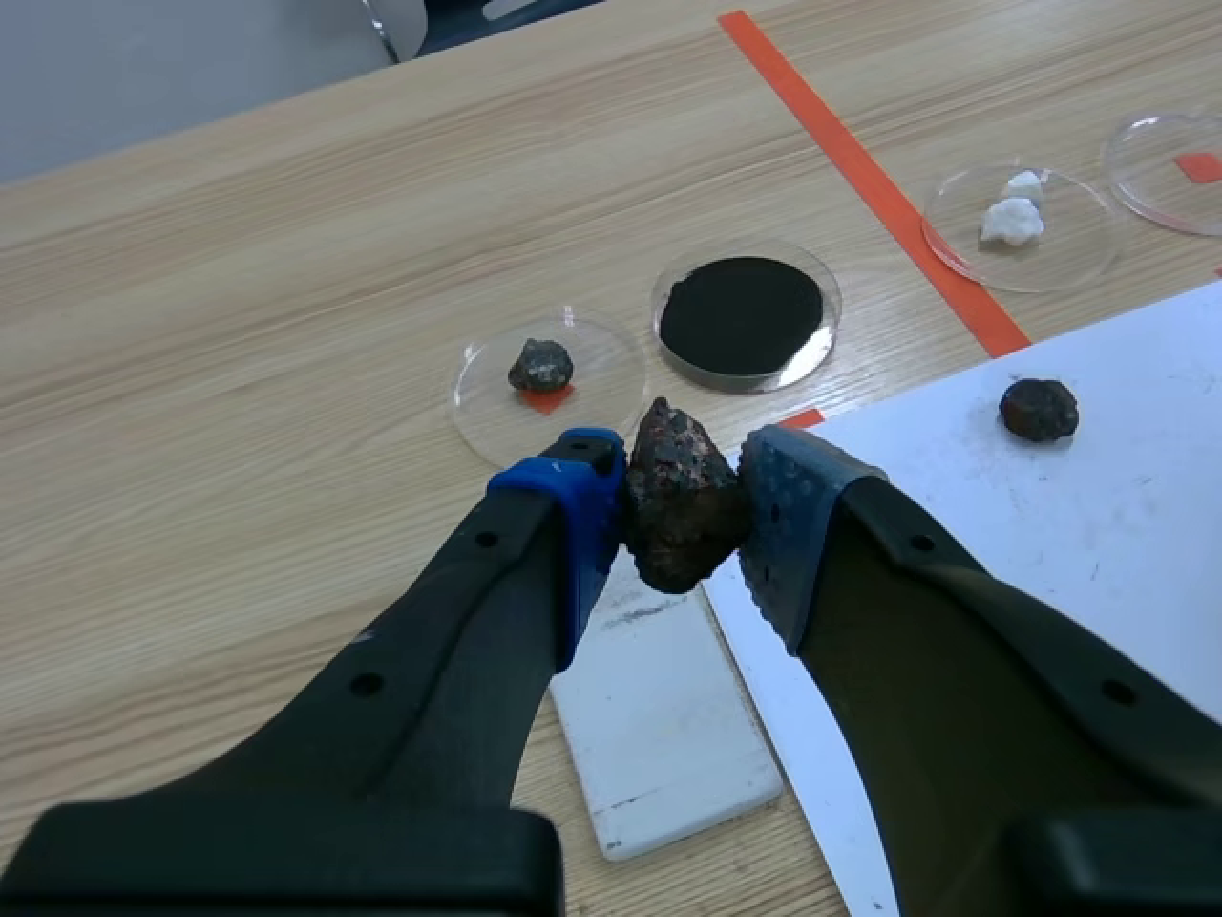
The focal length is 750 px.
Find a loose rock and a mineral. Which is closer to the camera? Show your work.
Loose rock: at (1039, 407), depth ≈ 29.1 cm
Mineral: at (680, 490), depth ≈ 13.0 cm
Compare the depths: 13.0 < 29.1
Closer to the camera: mineral
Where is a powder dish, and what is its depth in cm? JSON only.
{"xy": [749, 316], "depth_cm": 35.1}
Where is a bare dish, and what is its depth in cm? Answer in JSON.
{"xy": [1148, 182], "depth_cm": 36.9}
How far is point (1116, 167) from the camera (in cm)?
37.8
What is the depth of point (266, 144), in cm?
48.3
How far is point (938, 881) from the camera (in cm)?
9.0
